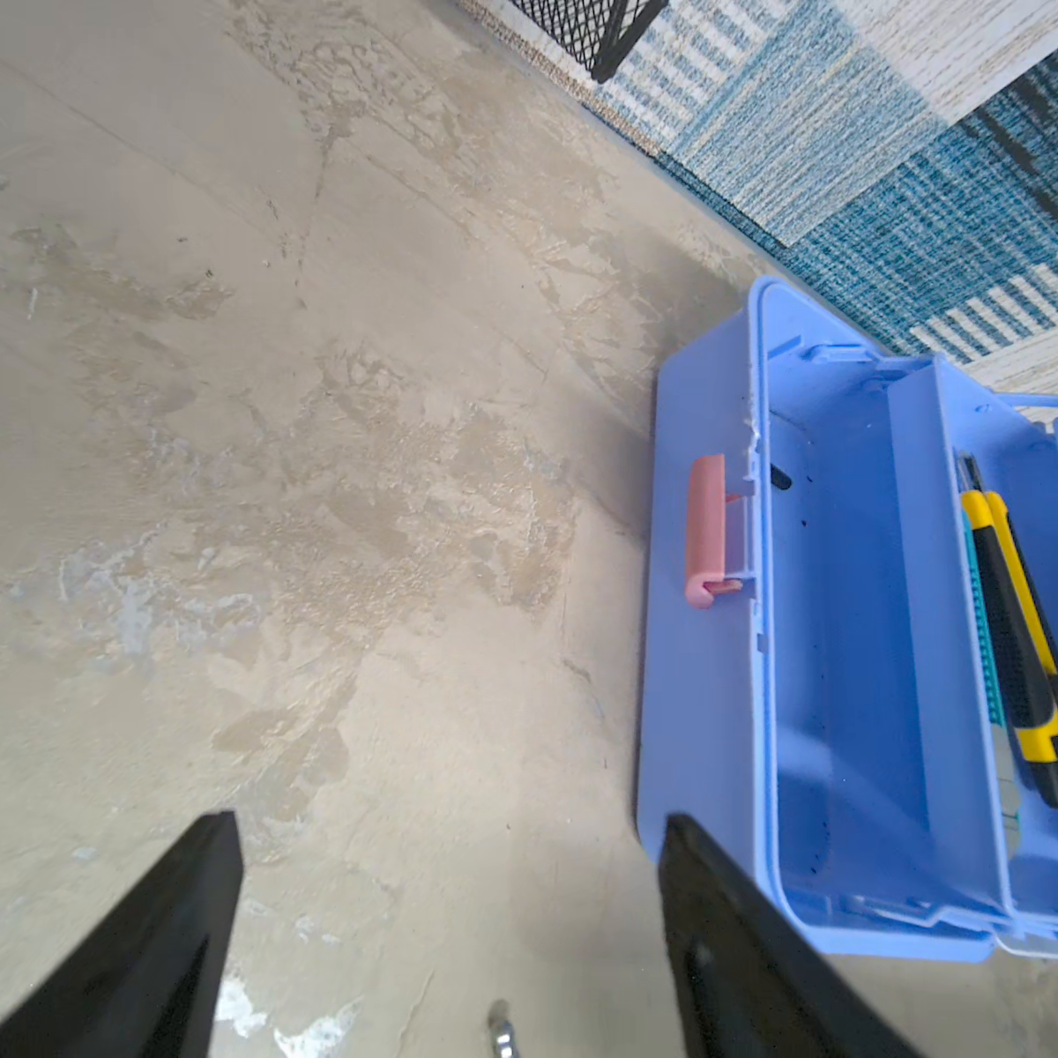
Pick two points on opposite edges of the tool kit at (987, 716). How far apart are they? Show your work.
Actual size ≈ 25.8 cm
Endpoints: (973, 960), (1007, 394)
Size in pixels = √((1007 - 973)² + (960 - 394)²) = 567 px
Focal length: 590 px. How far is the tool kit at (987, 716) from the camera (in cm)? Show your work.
Depth = focal length × actual size / size in pixels = 590 × 25.8 / 567 = 26.8 cm
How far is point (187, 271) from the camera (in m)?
0.242
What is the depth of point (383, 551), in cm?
25.0
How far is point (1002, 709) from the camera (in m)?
0.285
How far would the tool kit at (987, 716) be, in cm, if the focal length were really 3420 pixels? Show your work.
Depth = focal length × actual size / size in pixels = 3420 × 25.8 / 567 = 155.6 cm
